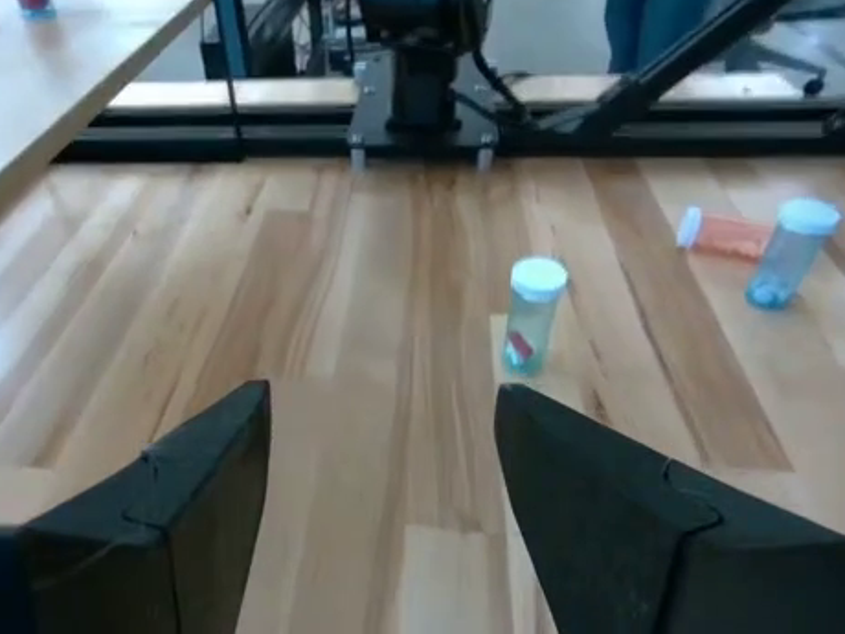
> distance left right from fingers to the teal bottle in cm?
Roughly 8.6 cm to the right.
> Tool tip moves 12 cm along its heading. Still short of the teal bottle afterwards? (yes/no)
yes
